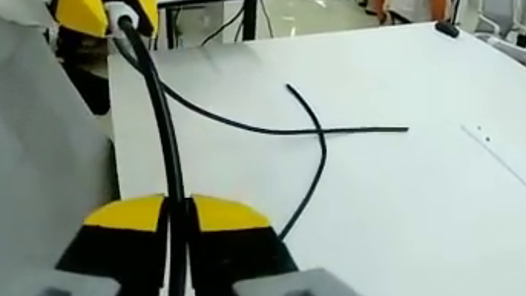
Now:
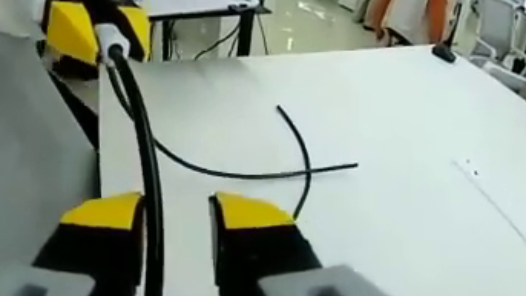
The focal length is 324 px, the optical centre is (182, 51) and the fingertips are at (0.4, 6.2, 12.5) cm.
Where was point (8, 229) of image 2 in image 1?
[25, 221]
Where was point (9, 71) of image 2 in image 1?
[20, 59]
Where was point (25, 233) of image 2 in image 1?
[43, 228]
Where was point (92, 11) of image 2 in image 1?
out of view
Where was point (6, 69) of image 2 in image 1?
[17, 57]
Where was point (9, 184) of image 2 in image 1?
[25, 174]
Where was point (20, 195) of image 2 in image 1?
[36, 187]
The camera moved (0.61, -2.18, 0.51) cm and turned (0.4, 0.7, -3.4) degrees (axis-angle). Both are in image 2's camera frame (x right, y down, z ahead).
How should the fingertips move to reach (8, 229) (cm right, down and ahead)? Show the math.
In image 1: (25, 221)
Lens distortion: too large to triangulate
Depth by eye ≈ 22.3 cm
Right of the camera ≈ -15.3 cm
Down from the camera ≈ 15.7 cm
Offset = (right, down, depth) - fingertips = (-15.3, 15.7, 22.3) - (0.4, 6.2, 12.5) = (-15.7, 9.5, 9.8) cm
Between the fingers? no
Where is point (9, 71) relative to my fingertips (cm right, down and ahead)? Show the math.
In image 1: (20, 59)
Lens distortion: too large to triangulate
Depth by eye ≈ 31.2 cm
Right of the camera ≈ -18.5 cm
Down from the camera ≈ 2.1 cm
Offset = (right, down, depth) - fingertips = (-18.5, 2.1, 31.2) - (0.4, 6.2, 12.5) = (-18.9, -4.1, 18.7) cm
Between the fingers? no
